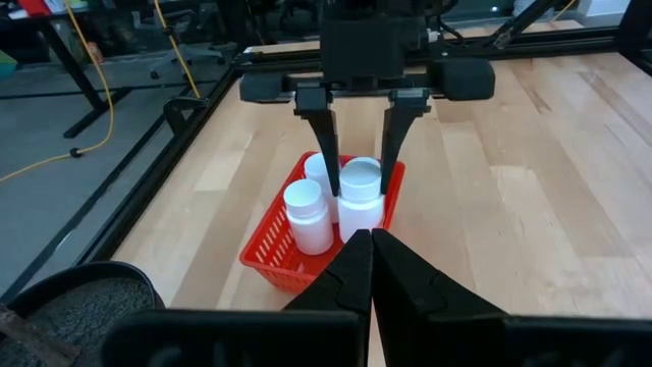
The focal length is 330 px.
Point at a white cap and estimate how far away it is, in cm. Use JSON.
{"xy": [361, 173], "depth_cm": 28.6}
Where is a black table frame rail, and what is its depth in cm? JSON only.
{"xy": [623, 39], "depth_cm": 56.8}
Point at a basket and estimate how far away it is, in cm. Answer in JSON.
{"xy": [290, 260], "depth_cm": 33.6}
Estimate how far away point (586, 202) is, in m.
0.347
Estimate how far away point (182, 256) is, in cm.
36.0
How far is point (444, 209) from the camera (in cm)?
36.4
